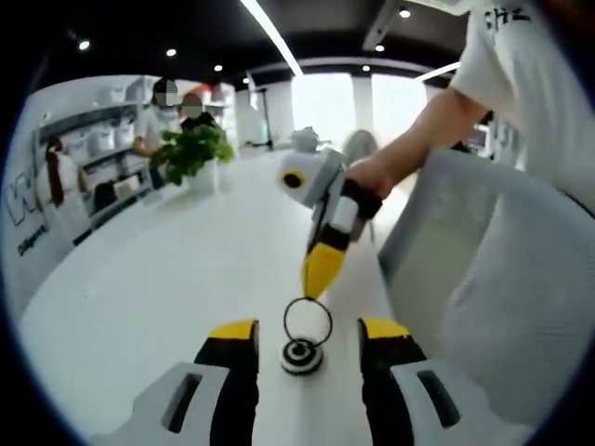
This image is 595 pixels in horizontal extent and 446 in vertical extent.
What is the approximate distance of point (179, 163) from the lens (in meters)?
0.64

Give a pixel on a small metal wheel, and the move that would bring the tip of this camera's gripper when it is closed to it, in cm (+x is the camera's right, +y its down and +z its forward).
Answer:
(302,357), offset (-0.5, 5.8, 3.6)

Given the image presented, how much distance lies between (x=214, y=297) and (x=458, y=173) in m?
0.37

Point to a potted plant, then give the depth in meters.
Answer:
(191, 150), 0.630 meters

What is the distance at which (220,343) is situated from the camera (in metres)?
0.08

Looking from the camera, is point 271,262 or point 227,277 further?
point 271,262

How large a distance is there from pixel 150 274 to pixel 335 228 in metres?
0.36

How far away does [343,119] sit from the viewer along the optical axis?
454.2 centimetres

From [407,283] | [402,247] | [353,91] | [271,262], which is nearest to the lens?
[407,283]

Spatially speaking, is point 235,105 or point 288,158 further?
point 235,105

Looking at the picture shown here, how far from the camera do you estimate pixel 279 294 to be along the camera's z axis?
253mm

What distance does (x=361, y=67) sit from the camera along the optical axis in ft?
12.43

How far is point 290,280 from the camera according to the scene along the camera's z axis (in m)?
0.28

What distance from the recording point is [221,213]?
20.66 inches

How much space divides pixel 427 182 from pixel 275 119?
17.869ft

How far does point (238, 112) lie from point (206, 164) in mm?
4880

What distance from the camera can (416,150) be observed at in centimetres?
24.4

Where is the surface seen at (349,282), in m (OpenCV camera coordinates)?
(0.061, 0.075, 0.260)

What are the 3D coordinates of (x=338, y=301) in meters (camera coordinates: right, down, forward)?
(0.043, 0.092, 0.234)

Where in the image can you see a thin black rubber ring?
(307, 321)
